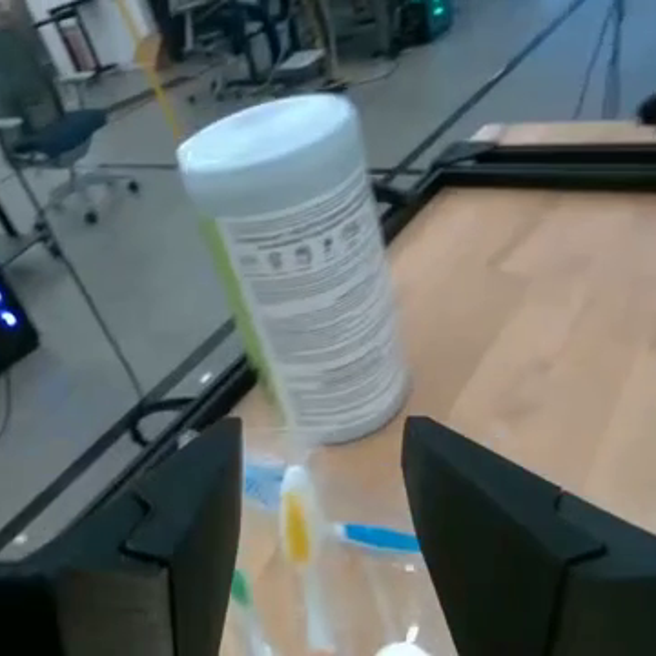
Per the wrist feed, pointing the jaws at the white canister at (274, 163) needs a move up.
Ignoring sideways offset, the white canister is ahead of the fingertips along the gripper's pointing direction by 21.6 cm.
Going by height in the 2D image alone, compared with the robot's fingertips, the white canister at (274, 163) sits higher.
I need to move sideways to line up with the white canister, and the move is 0.7 cm to the left.
